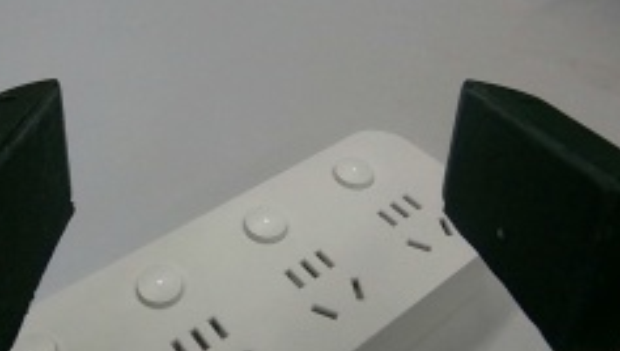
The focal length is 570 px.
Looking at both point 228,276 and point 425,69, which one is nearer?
point 228,276

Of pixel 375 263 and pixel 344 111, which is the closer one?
pixel 375 263

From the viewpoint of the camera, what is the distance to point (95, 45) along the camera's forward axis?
0.327 metres

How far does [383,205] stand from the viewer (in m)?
0.209

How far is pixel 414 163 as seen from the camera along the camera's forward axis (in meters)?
0.226

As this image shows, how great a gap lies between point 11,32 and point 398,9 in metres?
0.251

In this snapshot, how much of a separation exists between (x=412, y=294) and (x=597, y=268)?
0.337 ft

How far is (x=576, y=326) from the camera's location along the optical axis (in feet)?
0.290

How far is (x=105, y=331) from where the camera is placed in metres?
0.162

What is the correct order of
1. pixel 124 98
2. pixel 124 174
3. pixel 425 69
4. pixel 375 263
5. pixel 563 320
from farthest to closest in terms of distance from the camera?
pixel 425 69 → pixel 124 98 → pixel 124 174 → pixel 375 263 → pixel 563 320

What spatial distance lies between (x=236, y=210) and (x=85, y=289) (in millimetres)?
58

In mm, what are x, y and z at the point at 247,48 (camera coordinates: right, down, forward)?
(-38, -76, 334)

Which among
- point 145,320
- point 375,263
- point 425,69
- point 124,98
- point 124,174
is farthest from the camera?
point 425,69

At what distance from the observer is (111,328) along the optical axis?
0.163 meters

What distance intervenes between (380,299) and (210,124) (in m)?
0.138

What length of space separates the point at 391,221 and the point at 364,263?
21 mm

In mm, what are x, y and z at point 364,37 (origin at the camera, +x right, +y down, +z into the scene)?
(32, -84, 351)

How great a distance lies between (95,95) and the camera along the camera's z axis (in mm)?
292

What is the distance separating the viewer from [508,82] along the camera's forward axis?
0.325m

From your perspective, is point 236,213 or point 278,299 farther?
point 236,213

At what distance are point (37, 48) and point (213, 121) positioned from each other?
0.131 m

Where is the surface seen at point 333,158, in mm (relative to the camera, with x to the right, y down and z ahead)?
(8, -7, 224)

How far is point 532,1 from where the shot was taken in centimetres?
39.8
